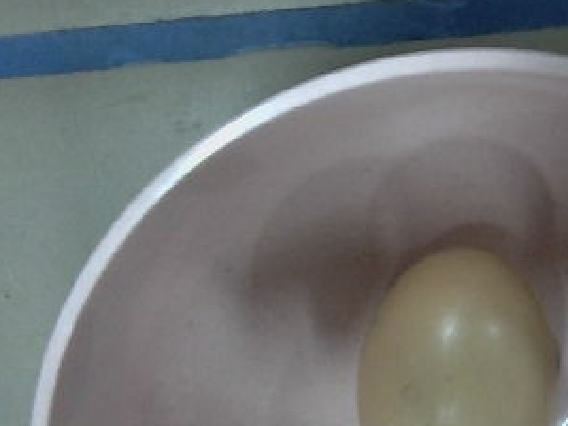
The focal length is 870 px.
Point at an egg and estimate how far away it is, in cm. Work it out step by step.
Position in the image: (461, 355)
Opposite edges: (359, 367), (552, 402)
Span in the image = sqrt((552 - 359)^2 + (402 - 367)^2) = 196 px
Physical span ≈ 4.3 cm
Distance from the camera = focal length * physical span / span in the image = 870 * 4.3 / 196 = 19.1 cm
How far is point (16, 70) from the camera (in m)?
0.206
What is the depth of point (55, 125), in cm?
20.8
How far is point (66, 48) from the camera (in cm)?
20.4
